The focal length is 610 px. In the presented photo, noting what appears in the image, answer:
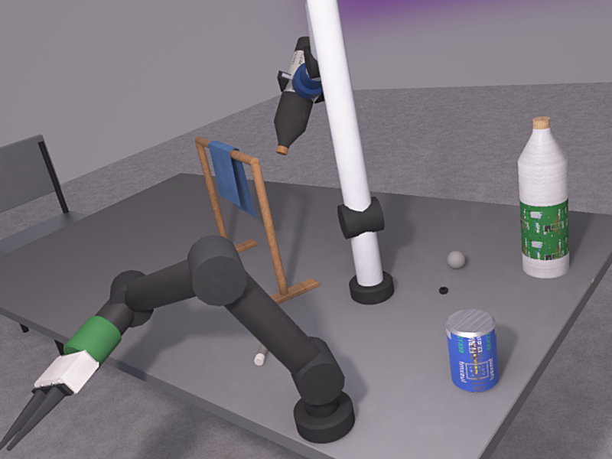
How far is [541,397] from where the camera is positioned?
187.5cm

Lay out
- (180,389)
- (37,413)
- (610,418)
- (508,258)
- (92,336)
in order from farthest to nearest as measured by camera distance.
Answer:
1. (610,418)
2. (508,258)
3. (180,389)
4. (92,336)
5. (37,413)

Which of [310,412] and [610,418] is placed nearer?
[310,412]

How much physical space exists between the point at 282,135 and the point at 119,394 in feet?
4.25

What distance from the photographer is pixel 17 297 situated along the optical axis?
5.182 ft

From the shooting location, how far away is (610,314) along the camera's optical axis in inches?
86.28

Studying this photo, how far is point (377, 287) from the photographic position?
1.22 metres

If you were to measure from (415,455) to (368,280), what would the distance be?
0.43 metres

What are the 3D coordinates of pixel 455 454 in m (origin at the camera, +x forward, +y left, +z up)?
(0.834, -0.205, -0.309)

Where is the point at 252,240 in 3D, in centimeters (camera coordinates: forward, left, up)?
(161.1, 14.3, -2.9)

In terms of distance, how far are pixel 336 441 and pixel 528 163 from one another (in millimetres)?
614

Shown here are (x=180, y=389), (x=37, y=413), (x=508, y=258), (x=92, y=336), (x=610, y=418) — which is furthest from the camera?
(x=610, y=418)

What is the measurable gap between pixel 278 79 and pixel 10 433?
0.98 meters

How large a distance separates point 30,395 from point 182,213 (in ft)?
3.57

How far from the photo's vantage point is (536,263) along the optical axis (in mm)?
1198

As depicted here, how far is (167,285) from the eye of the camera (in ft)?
2.81

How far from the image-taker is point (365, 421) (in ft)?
3.03

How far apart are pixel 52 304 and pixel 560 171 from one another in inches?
47.12

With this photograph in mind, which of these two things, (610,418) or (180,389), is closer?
(180,389)

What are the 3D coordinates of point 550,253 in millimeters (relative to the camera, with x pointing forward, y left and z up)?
(1178, -474, -47)

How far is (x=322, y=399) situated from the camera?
0.87 metres

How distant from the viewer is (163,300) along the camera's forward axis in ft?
2.92

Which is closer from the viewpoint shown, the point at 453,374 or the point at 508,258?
the point at 453,374
